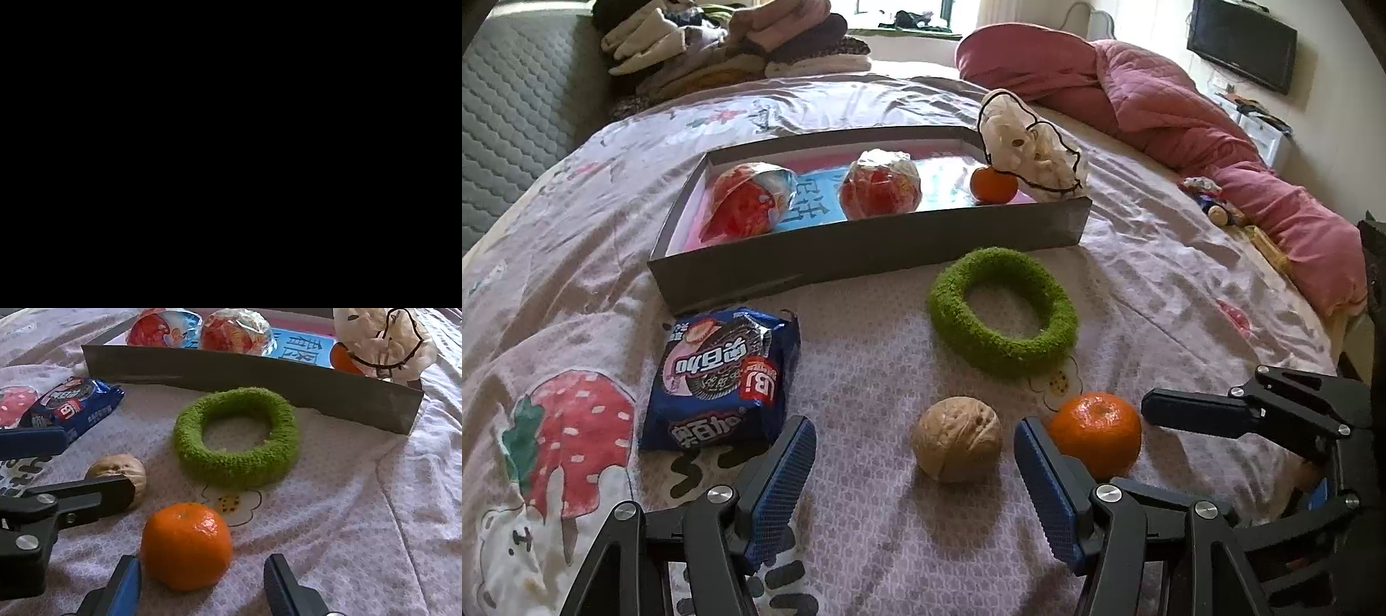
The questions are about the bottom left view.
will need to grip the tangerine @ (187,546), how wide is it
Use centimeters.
About 3.8 cm
